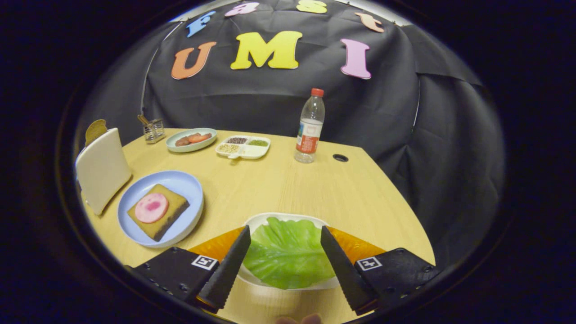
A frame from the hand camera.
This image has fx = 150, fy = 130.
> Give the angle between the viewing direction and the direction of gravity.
61°.
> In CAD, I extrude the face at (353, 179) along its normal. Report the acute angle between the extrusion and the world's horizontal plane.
90°.
